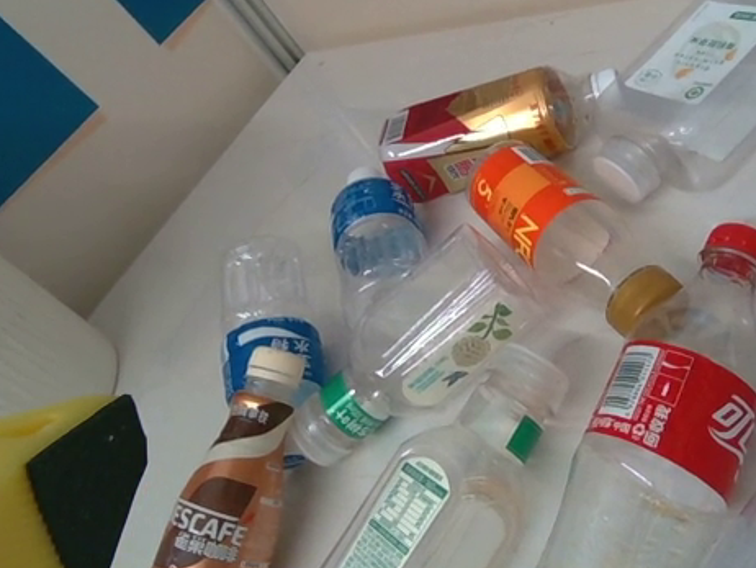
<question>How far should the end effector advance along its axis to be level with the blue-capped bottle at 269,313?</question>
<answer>around 28.5 cm</answer>
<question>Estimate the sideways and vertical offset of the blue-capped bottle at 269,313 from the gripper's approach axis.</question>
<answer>left 12.4 cm, down 19.3 cm</answer>
